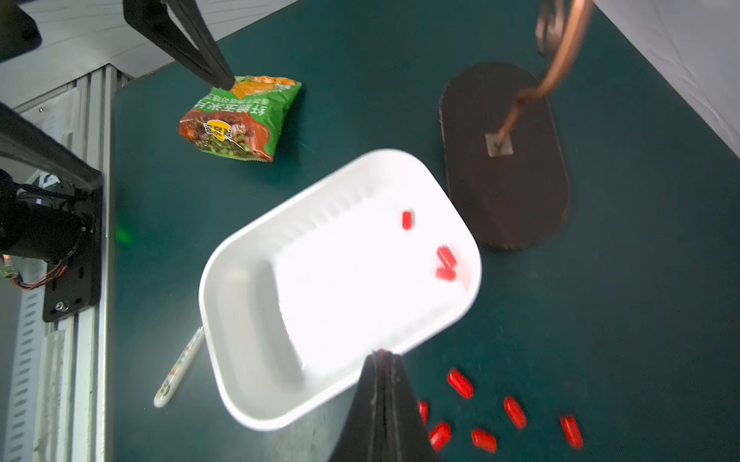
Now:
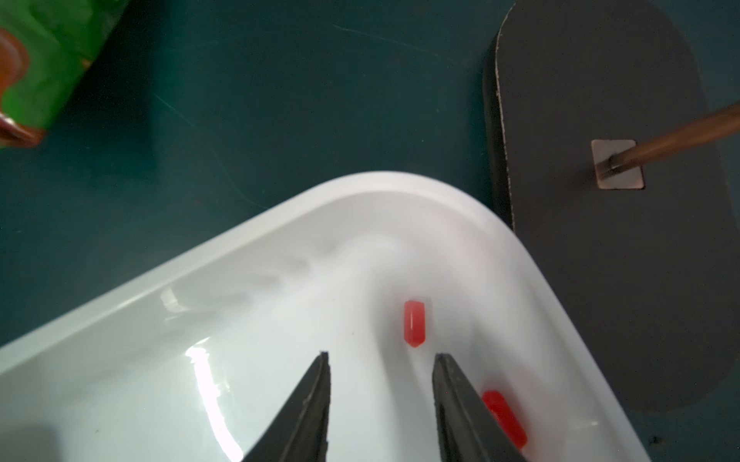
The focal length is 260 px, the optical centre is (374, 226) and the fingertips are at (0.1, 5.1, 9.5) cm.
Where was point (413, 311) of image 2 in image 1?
[406, 215]
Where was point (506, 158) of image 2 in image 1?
[444, 148]
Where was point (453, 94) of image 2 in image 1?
[426, 124]
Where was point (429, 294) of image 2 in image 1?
[413, 208]
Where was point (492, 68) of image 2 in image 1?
[438, 110]
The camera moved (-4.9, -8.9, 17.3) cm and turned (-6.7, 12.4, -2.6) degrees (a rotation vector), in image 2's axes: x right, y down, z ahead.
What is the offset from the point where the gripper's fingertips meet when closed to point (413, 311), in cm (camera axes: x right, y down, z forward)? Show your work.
Same point in image 1: (406, 215)
Lens distortion: small
With the camera's turn undone = (406, 215) rotated by (6.7, -12.4, 2.6) degrees = (351, 184)
Disparity in y = 184 − 311 = -127 px
Pixels from centre = 184 − 226 = -42 px
Depth = (focal length × move down − pixels from centre × move ahead) ÷ disparity = (260 × (-8.9) − (-42) × 17.3) ÷ (-127) = (-2314 − (-726.6)) ÷ (-127) = -1587.4 ÷ (-127) = 12.5 cm
Right of the camera ≈ 1.9 cm
Down from the camera ≈ 3.8 cm
Offset = (right, down, depth) − fingertips = (1.9, 3.8, 12.5) − (0.1, 5.1, 9.5) = (1.8, -1.3, 3.0) cm
Between the fingers? no
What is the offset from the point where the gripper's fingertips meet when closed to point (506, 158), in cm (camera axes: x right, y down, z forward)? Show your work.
Same point in image 1: (444, 148)
Lens distortion: small
With the camera's turn undone = (444, 148) rotated by (6.7, -12.4, 2.6) degrees = (392, 119)
Disparity in x = 392 − 506 = -114 px
Pixels from centre = 392 − 374 = 18 px
Depth = (focal length × move right − pixels from centre × move ahead) ÷ disparity = (260 × (-4.9) − 18 × 17.3) ÷ (-114) = (-1274 − 311.4) ÷ (-114) = -1585.4 ÷ (-114) = 13.9 cm
Right of the camera ≈ 7.0 cm
Down from the camera ≈ -3.4 cm
Offset = (right, down, depth) − fingertips = (7.0, -3.4, 13.9) − (0.1, 5.1, 9.5) = (6.9, -8.5, 4.4) cm
Between the fingers? no
